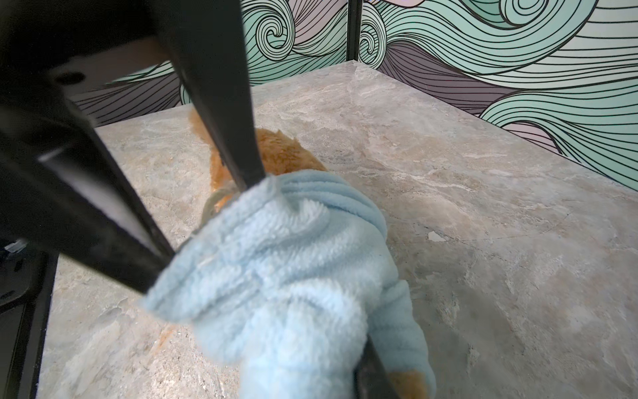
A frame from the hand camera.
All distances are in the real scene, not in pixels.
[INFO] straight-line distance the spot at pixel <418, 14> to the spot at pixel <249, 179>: 67.6 cm
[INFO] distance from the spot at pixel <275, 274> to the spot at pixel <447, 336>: 22.4 cm
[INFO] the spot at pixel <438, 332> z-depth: 21.4 cm
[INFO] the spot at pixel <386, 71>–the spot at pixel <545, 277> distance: 61.5 cm
